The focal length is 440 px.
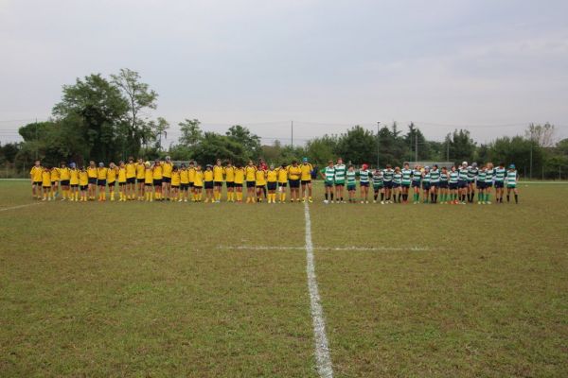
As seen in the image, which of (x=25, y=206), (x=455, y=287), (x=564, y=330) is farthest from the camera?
(x=25, y=206)

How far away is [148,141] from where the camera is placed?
50.1 metres

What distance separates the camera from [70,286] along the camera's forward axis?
229 inches

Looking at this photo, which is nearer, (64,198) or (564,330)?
(564,330)

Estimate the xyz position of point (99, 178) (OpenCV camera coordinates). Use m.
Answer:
(-7.95, -0.47, 18.92)

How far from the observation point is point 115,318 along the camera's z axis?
4695 mm

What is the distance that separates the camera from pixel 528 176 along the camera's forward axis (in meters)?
43.9

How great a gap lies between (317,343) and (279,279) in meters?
2.14

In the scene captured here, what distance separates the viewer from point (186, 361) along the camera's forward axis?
375 centimetres

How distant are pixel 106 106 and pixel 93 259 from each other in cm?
4282

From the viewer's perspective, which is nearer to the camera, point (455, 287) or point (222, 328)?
point (222, 328)

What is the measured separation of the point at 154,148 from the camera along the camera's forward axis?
178ft

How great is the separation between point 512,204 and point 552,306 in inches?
554

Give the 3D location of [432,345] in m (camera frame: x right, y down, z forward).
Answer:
(1.37, 1.45, 4.05)

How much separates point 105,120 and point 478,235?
43.5m

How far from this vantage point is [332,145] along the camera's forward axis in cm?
5219

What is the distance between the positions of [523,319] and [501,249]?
13.0ft

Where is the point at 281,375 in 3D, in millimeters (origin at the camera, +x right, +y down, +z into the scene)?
(-19, 1508, 3533)

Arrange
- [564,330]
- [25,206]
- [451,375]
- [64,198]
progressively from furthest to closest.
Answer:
[64,198] → [25,206] → [564,330] → [451,375]

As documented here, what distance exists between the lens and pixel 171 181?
18.5 metres

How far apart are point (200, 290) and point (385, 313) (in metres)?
2.34

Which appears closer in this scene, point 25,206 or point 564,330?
point 564,330

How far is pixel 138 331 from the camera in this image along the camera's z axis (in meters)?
4.38
